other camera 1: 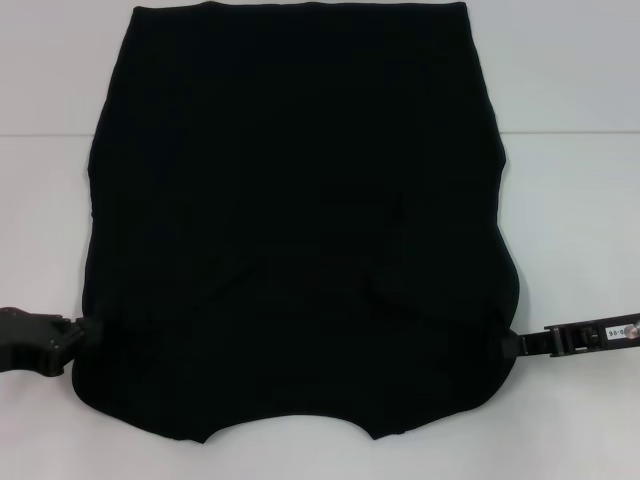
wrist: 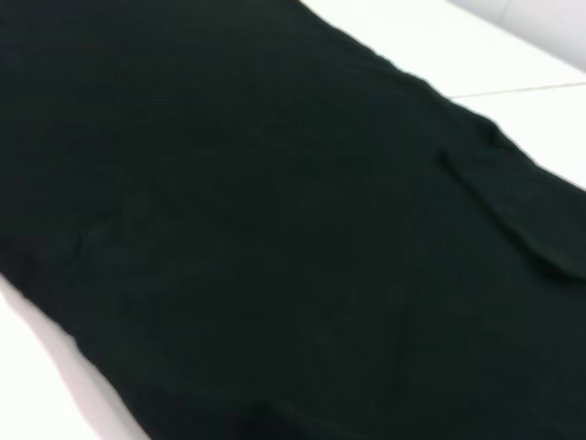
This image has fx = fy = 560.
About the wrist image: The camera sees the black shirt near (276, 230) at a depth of 35.8 centimeters.
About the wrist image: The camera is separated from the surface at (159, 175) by 37.3 centimeters.
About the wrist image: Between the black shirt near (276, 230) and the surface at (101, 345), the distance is 13.7 centimeters.
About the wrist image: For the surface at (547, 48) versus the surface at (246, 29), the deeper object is the surface at (547, 48).
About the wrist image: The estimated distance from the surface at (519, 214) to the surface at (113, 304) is 33.4 centimeters.
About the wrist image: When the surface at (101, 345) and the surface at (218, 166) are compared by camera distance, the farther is the surface at (218, 166).
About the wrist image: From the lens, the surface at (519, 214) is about 45.9 centimeters away.
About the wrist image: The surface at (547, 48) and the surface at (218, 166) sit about 75.3 centimeters from each other.
